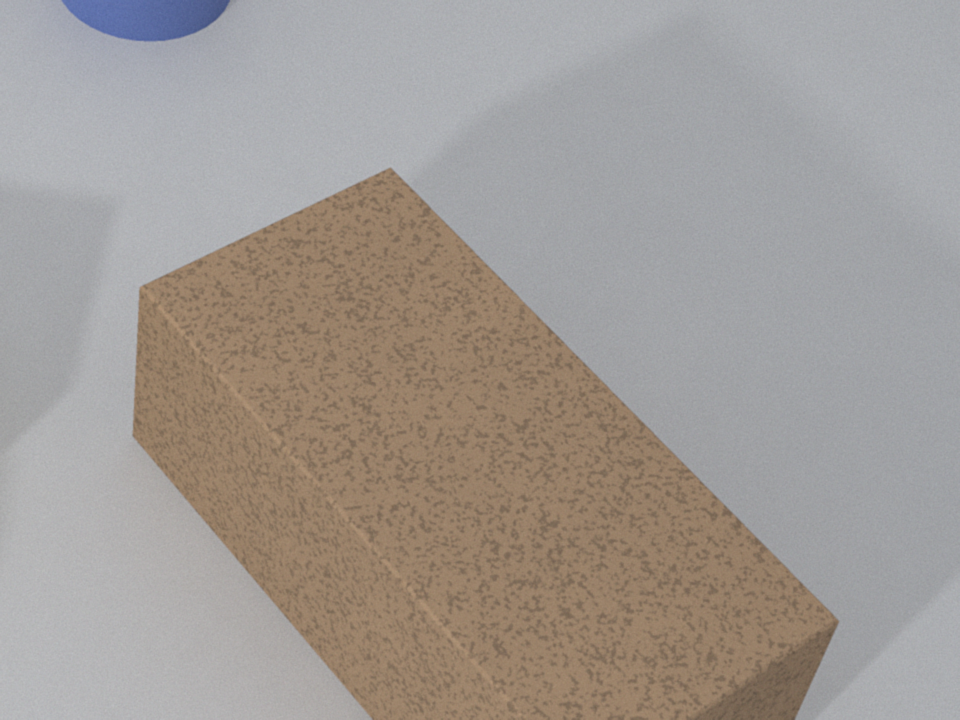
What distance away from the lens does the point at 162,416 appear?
2.194ft

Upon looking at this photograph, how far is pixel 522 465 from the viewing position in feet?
2.039

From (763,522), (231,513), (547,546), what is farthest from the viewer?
(763,522)

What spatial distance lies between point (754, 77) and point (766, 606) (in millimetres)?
278

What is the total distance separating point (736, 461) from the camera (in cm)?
71.9

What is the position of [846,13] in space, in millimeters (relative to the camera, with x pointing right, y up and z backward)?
(131, 124, -858)

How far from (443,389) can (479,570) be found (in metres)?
0.058

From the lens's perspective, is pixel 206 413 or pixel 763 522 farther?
pixel 763 522

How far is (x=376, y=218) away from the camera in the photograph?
67.0 cm

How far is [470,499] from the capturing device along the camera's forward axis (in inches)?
24.10

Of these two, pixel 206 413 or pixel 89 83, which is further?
pixel 89 83

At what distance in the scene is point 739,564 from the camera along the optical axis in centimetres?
61.1

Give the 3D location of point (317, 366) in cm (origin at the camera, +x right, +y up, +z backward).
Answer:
(-4.3, -0.2, -63.3)

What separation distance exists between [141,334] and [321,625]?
9.4 cm

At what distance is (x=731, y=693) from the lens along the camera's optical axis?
1.923 feet

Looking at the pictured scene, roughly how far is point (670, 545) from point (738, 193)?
211 millimetres

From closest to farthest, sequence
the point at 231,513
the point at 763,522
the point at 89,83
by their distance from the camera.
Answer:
the point at 231,513
the point at 763,522
the point at 89,83

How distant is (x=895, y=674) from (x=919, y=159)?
0.211 meters

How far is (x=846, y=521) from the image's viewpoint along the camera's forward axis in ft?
2.330

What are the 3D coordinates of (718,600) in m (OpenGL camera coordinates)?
(0.060, -0.060, -0.603)

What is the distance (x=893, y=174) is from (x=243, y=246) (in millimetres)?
256

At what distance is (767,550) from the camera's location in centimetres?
61.5
